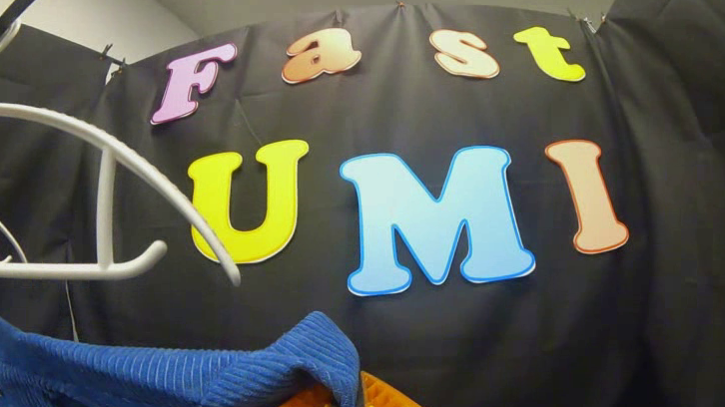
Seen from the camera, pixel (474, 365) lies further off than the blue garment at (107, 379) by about 40 cm.
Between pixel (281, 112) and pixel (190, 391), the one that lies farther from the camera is pixel (281, 112).
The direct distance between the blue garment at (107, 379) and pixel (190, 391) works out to 6 cm.
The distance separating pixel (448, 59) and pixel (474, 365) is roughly 84 cm.
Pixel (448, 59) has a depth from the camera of 78 cm.
